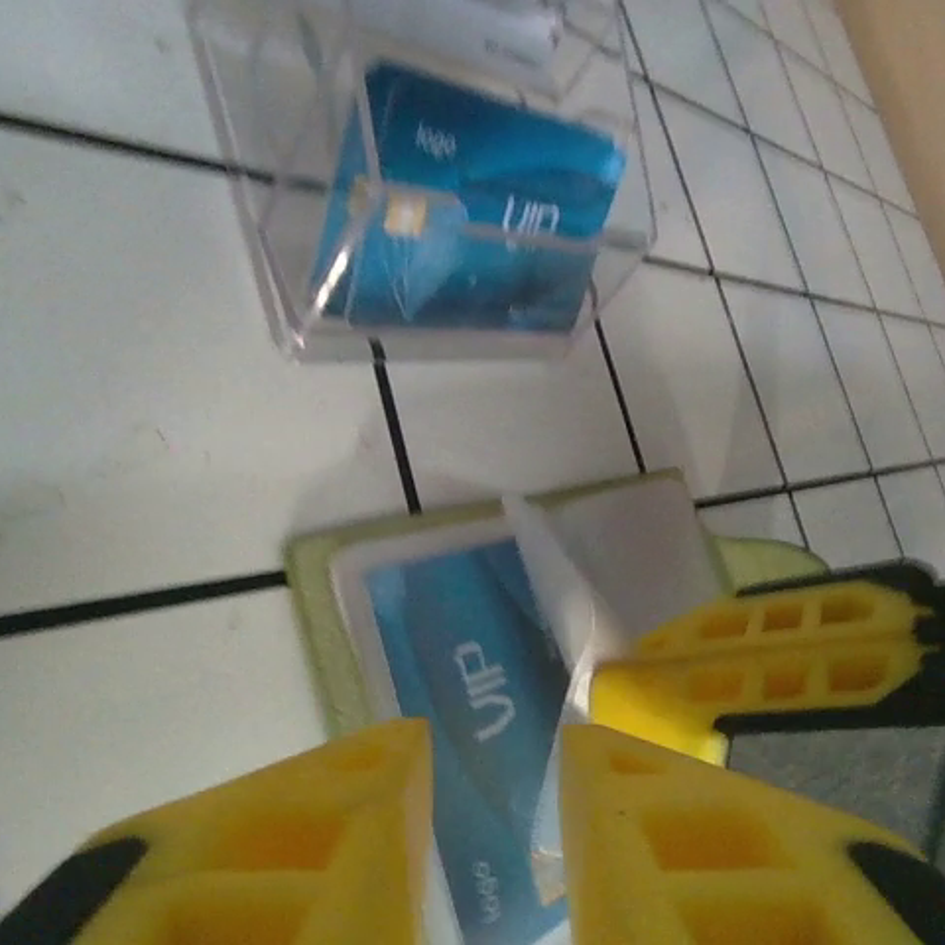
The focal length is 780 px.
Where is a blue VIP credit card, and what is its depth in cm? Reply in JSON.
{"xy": [516, 172], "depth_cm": 19.5}
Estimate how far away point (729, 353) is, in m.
0.332
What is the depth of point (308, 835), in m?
0.072
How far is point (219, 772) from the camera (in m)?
0.143
